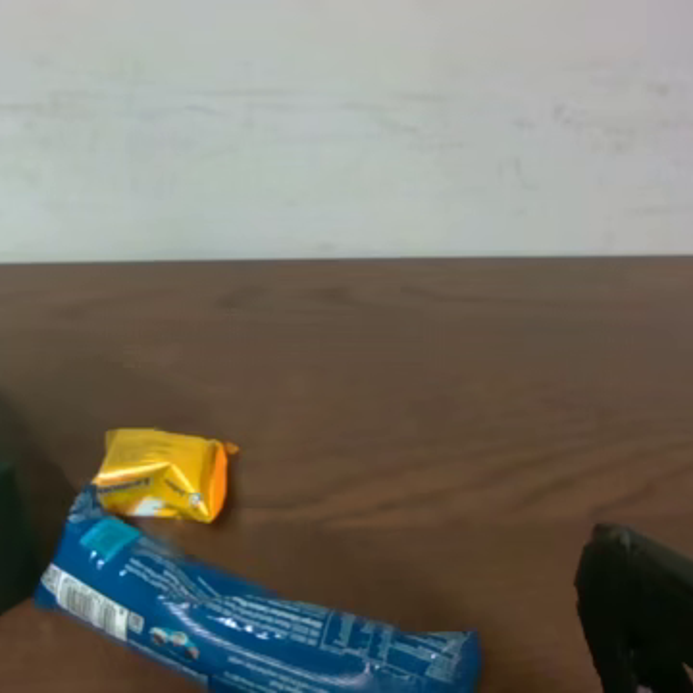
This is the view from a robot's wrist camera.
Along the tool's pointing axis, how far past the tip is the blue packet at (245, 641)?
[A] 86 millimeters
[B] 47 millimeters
A

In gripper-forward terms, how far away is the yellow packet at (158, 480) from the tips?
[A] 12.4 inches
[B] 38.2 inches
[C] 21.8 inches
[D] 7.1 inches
D

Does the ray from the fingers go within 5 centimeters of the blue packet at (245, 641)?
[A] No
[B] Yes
A

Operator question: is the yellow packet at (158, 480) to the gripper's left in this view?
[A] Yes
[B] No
A

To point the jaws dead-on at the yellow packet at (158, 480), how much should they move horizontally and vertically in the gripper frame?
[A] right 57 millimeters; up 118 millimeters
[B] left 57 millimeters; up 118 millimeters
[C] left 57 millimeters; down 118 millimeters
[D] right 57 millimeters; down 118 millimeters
C

